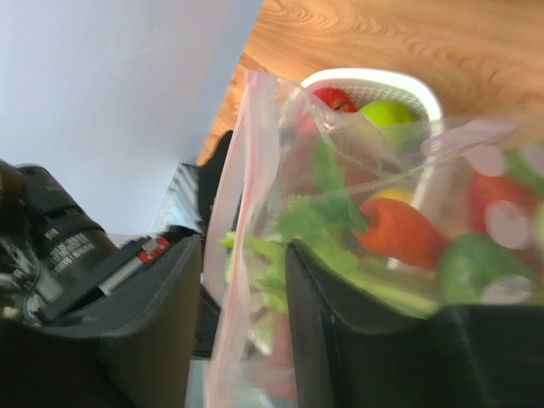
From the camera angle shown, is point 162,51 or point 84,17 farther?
point 162,51

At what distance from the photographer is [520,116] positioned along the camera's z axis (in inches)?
15.29

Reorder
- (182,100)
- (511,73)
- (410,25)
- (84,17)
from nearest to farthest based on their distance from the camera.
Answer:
(511,73), (410,25), (84,17), (182,100)

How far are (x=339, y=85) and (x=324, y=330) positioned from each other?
443 mm

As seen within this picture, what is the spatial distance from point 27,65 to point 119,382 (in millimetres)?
812

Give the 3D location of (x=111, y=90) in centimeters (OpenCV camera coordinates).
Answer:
(-33.4, -23.7, 77.6)

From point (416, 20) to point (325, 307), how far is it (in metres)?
0.510

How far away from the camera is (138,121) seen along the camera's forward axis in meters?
0.844

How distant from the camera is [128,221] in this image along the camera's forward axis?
100.8 cm

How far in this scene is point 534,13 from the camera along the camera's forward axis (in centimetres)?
39.1

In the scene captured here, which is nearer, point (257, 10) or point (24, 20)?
point (24, 20)

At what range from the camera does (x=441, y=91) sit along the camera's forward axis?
45.4 cm

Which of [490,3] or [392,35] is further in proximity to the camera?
[392,35]

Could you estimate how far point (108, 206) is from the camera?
0.953 metres

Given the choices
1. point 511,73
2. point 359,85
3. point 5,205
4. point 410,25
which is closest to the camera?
point 5,205

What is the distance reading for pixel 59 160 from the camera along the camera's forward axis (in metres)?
0.816

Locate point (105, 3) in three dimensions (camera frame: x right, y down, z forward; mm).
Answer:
(-305, -368, 678)

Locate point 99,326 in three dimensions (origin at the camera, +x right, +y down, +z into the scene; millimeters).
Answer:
(-29, 21, 63)

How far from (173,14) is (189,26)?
0.128 feet

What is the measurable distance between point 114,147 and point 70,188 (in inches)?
5.91

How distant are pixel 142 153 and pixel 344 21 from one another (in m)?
0.544

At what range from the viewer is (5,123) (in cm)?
72.1

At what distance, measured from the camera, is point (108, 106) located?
79.4cm
